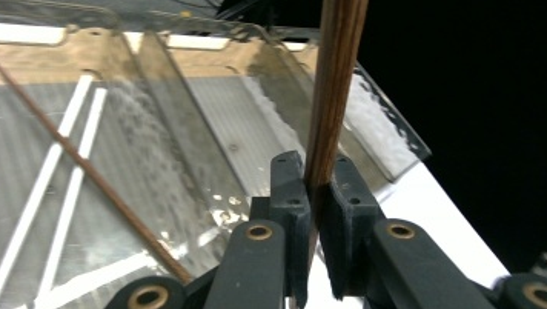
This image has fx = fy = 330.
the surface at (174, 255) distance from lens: 28.0 centimetres
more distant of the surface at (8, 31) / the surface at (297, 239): the surface at (8, 31)
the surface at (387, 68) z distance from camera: 102.3 centimetres
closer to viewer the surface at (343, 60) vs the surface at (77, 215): the surface at (343, 60)
